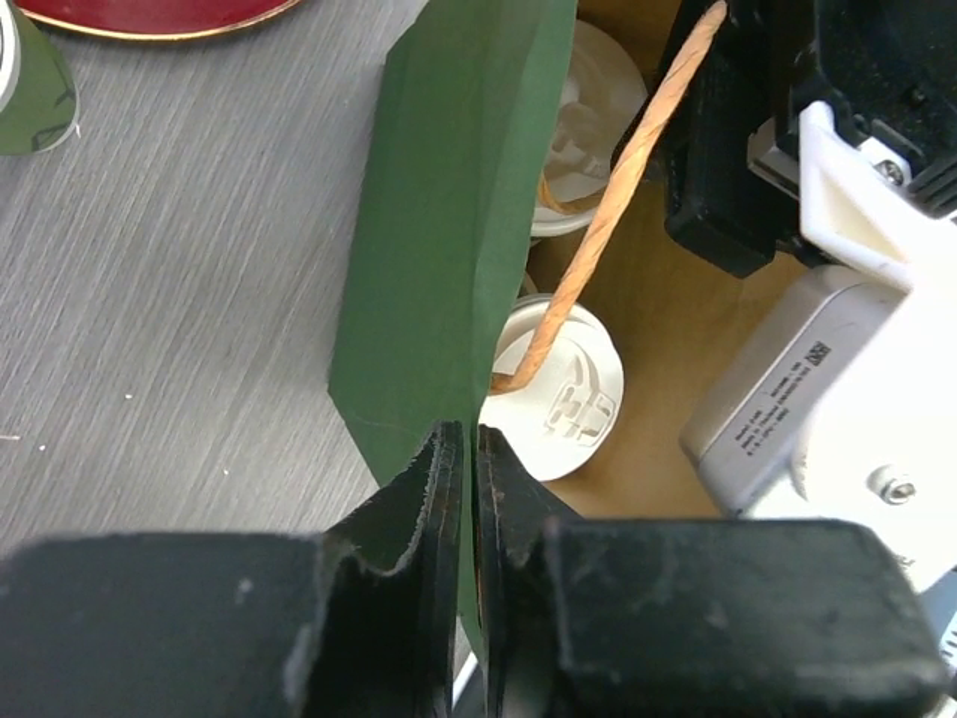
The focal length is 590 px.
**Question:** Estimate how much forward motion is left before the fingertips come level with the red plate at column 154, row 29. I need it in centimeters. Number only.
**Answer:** 25.0

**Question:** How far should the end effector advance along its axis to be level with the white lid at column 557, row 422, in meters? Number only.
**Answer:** 0.070

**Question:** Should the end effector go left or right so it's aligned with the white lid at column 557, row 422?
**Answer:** right

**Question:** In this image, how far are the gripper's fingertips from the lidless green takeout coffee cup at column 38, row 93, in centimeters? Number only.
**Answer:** 25.5

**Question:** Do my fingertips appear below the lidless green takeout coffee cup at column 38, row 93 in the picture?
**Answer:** yes

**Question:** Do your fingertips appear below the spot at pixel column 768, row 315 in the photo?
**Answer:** yes

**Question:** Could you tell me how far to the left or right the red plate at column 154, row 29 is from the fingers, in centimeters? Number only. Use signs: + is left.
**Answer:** 16.5

